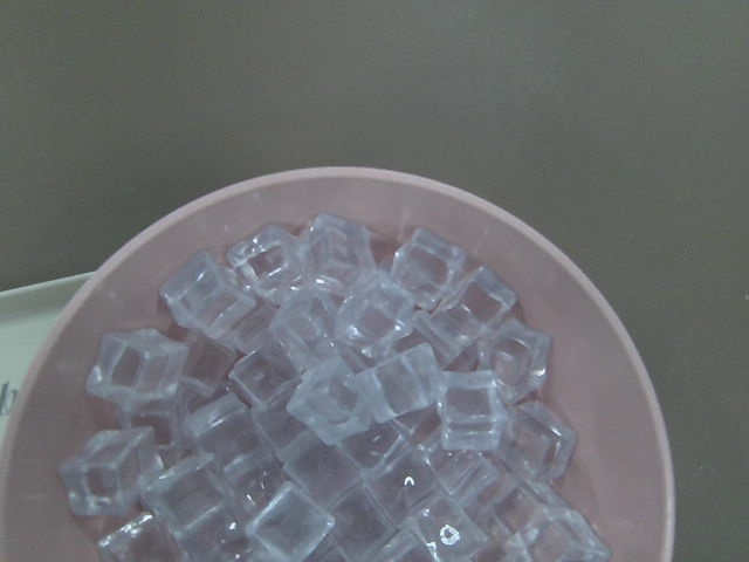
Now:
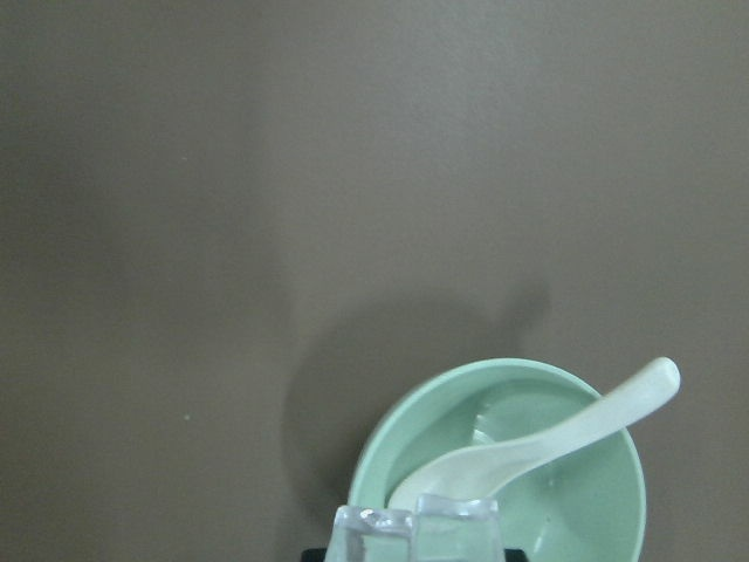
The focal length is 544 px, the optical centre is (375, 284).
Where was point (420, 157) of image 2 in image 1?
out of view
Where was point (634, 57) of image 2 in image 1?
out of view
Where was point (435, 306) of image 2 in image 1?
out of view
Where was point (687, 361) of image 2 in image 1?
out of view
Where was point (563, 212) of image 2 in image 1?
out of view
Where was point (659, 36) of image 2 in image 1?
out of view
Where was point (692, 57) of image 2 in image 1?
out of view
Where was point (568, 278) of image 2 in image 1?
out of view
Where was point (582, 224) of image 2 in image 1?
out of view
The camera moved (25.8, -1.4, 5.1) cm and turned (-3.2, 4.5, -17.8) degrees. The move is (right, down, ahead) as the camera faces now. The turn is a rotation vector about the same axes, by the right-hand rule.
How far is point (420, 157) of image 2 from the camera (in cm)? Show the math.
In image 1: out of view, so can't triangulate
Depth by eye ≈ 28.7 cm
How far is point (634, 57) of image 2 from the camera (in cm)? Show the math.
In image 1: out of view, so can't triangulate
Depth by eye ≈ 31.7 cm
